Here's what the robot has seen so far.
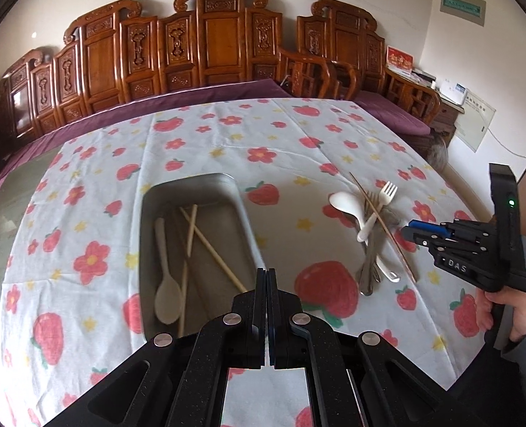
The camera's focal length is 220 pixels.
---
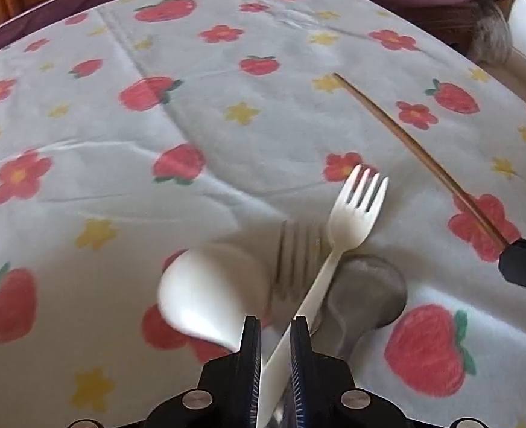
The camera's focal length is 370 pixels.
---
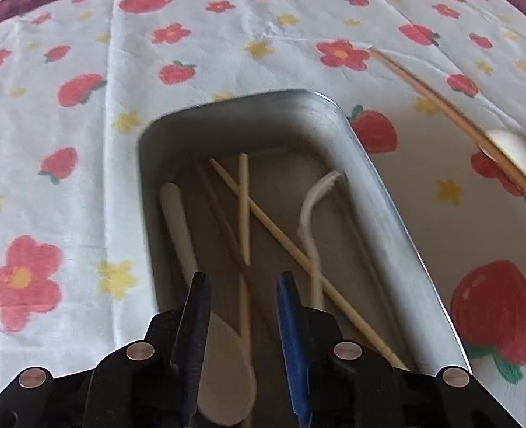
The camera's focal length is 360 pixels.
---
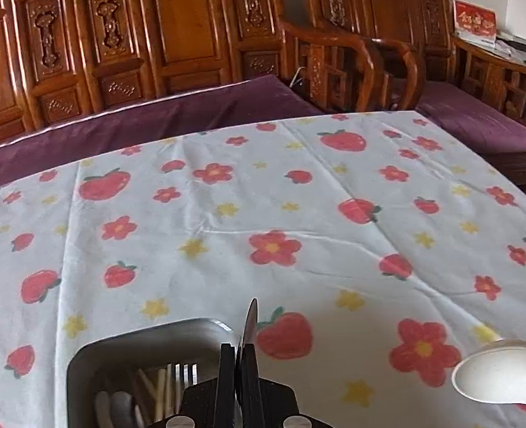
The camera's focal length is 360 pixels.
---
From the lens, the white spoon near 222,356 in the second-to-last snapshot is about 16.9cm away.
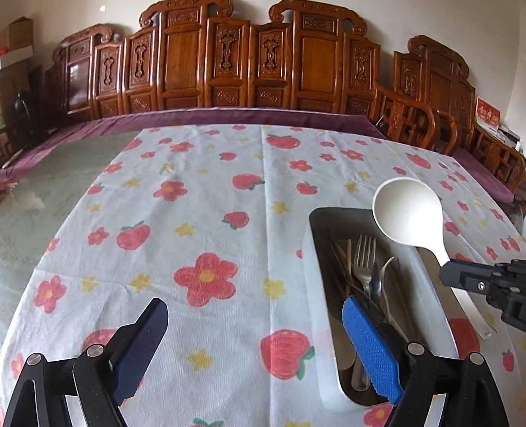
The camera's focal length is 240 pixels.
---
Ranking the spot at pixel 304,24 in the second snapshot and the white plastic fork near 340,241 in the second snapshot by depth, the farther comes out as the spot at pixel 304,24 in the second snapshot.
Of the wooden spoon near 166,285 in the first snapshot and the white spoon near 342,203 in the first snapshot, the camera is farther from the white spoon.
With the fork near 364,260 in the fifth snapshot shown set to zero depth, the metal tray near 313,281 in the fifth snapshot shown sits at -5.0cm.
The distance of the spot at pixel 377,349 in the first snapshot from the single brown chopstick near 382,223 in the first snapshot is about 27.5cm.
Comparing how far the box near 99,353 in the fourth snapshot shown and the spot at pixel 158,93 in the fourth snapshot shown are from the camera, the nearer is the box near 99,353 in the fourth snapshot shown.
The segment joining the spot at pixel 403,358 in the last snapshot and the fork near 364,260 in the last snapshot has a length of 21.3cm.
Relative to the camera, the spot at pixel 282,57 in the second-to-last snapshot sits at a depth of 116.1cm.
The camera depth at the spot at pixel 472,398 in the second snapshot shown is 14.7cm.
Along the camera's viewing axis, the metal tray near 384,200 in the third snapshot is 17.4cm out.
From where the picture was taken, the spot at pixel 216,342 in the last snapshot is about 19.5cm away.
